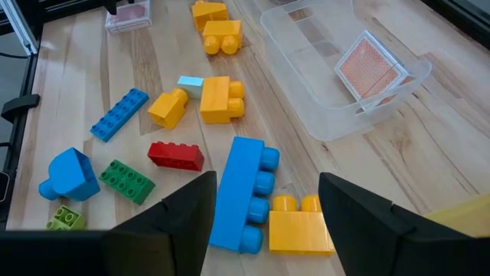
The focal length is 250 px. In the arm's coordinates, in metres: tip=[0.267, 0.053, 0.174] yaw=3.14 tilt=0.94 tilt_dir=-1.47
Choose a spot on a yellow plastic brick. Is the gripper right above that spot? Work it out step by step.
Yellow plastic brick: at (298, 233)
Where the gripper would land: (276, 246)
Error right in the image ≈ 0.023 m
Error up in the image ≈ 0.011 m
Image right, in the arm's axes = (cos(yaw), sin(yaw)) = (cos(3.14), sin(3.14)) = (-1.000, 0.002)
Image up, in the arm's axes = (-sin(yaw), cos(yaw)) = (-0.002, -1.000)
Move = error right · image right + error up · image up = 0.023 · (-1.000, 0.002) + 0.011 · (-0.002, -1.000) = (-0.023, -0.011) m
Target = tip + move = (0.267, 0.053) + (-0.023, -0.011) = (0.244, 0.042) m
Length of the move = √((-0.023)² + (-0.011)²) = 0.025 m
Lined up (within 0.02 m)? 0.025 ≥ 0.02, so no
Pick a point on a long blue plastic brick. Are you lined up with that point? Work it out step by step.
Long blue plastic brick: at (106, 127)
Where the gripper would land: (276, 246)
Error right in the image ≈ -0.241 m
Error up in the image ≈ 0.170 m
Image right, in the arm's axes = (cos(yaw), sin(yaw)) = (cos(3.14), sin(3.14)) = (-1.000, 0.002)
Image up, in the arm's axes = (-sin(yaw), cos(yaw)) = (-0.002, -1.000)
Move = error right · image right + error up · image up = -0.241 · (-1.000, 0.002) + 0.170 · (-0.002, -1.000) = (0.241, -0.170) m
Target = tip + move = (0.267, 0.053) + (0.241, -0.170) = (0.508, -0.117) m
Length of the move = √(0.241² + (-0.170)²) = 0.295 m
Lined up (within 0.02 m)? 0.295 ≥ 0.02, so no
